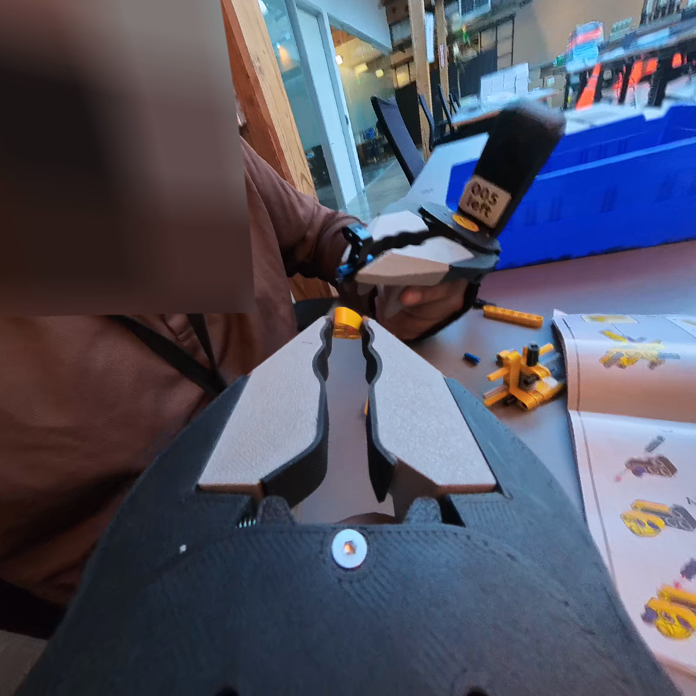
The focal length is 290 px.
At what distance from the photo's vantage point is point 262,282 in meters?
0.35

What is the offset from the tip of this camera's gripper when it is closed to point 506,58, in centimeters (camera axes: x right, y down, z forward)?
(259.0, -469.6, 460.5)

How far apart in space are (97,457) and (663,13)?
7.12 metres

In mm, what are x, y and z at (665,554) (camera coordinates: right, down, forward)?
(145, 94, 133)

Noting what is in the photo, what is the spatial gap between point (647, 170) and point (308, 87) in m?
4.81

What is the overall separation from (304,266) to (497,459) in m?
0.46

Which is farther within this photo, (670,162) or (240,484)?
(670,162)

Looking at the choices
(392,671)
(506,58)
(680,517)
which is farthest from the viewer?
(506,58)

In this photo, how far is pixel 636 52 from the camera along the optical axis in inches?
127.78

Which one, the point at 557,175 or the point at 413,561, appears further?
the point at 557,175

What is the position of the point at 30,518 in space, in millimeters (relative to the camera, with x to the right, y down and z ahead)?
(-216, 116, 199)

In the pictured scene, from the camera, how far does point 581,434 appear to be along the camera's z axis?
0.18 metres

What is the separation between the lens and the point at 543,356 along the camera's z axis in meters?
0.25

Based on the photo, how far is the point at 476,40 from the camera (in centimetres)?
480.7

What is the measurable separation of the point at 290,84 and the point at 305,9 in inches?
30.59

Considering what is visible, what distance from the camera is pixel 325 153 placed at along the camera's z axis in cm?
415.2

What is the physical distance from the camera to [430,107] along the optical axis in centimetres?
414.8

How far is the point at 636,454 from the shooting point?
6.52 inches

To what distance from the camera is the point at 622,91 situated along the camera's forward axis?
3.90 m

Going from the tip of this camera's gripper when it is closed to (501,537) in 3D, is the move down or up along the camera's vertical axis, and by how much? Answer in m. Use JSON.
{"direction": "down", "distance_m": 0.050}

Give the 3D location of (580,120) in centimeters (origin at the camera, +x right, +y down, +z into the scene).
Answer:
(91.2, -89.4, 114.6)

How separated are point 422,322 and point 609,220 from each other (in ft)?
0.81

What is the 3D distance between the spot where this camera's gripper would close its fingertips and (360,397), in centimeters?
12.7

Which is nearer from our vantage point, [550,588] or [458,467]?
[550,588]

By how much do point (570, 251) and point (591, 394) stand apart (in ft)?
0.74

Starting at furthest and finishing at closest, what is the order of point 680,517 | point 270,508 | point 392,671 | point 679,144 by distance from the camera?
point 679,144, point 680,517, point 270,508, point 392,671

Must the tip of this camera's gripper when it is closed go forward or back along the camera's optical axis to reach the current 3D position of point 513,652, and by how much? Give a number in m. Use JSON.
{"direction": "back", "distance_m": 0.113}
